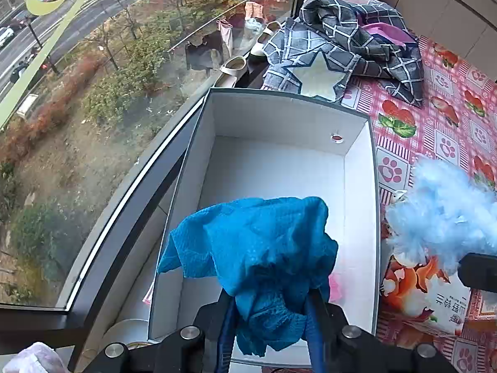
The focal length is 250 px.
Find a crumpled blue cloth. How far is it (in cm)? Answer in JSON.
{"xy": [250, 243], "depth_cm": 8.7}
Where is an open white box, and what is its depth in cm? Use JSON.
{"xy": [358, 169], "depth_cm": 31.0}
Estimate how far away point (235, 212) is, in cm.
9.8
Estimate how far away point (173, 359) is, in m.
0.063
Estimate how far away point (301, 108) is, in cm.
29.5
